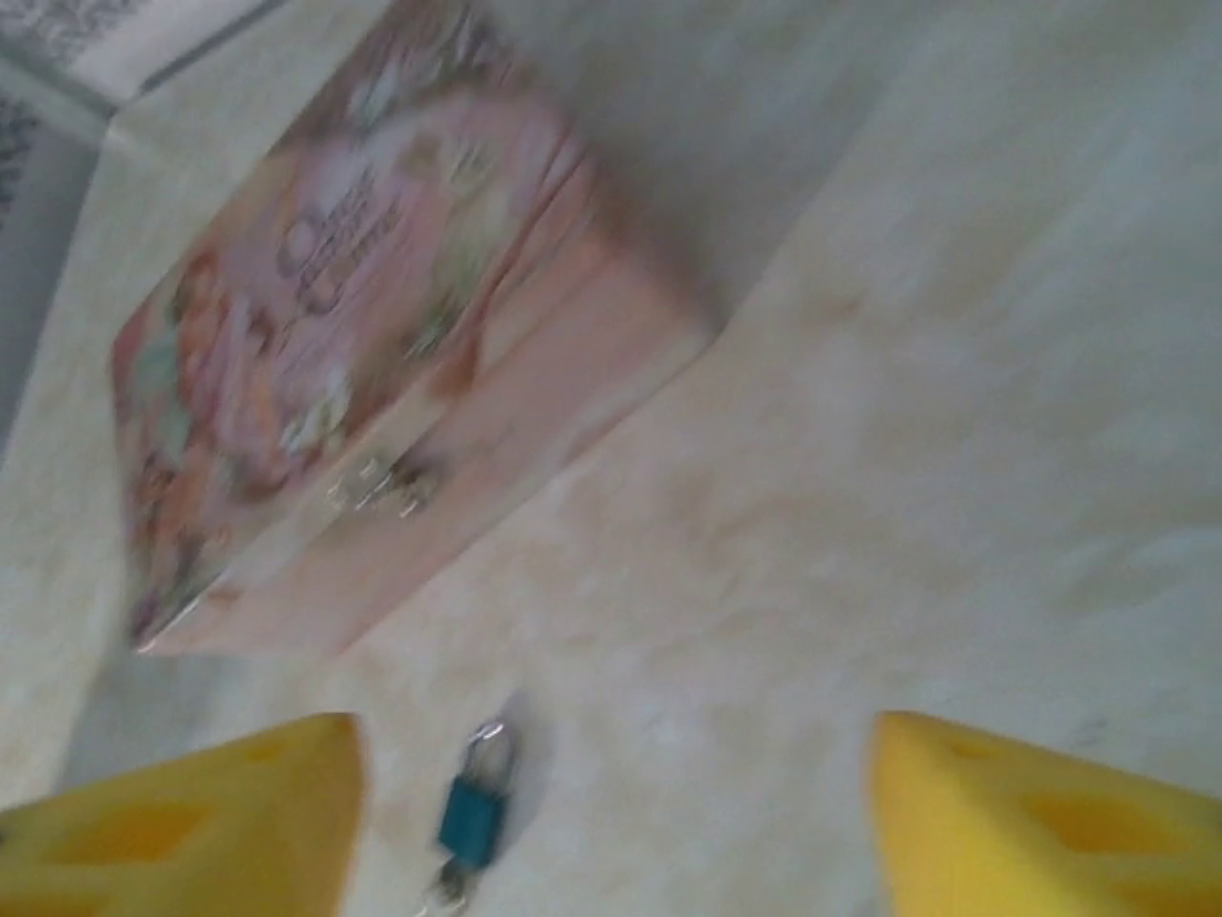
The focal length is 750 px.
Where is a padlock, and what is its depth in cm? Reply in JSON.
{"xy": [472, 822], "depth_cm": 26.7}
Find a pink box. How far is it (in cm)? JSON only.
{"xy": [426, 304], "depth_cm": 23.9}
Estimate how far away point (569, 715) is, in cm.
26.8
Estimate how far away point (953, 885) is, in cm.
7.4
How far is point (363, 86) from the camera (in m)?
0.299
